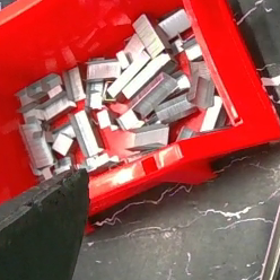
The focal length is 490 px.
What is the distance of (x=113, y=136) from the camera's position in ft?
1.076

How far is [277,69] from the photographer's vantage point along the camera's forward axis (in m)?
0.284

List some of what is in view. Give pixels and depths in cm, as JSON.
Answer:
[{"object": "staples", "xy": [119, 92], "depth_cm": 31.6}]

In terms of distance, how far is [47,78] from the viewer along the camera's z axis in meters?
0.351

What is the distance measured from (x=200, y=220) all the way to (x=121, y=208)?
0.178 feet

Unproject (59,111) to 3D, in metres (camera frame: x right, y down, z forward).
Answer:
(-0.052, -0.020, 0.343)

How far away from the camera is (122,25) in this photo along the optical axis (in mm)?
314

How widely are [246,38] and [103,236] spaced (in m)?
0.155

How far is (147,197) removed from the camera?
314 millimetres

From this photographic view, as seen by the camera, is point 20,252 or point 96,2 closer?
point 20,252

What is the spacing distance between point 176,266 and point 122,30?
5.97 inches

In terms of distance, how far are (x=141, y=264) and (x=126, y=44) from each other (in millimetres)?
141

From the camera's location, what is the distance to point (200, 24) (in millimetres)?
263

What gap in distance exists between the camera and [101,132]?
0.333 metres

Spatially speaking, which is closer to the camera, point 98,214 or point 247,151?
point 247,151

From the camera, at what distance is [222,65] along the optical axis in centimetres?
25.5

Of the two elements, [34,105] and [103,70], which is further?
[34,105]

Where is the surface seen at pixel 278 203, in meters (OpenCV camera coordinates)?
(0.080, 0.037, 0.274)
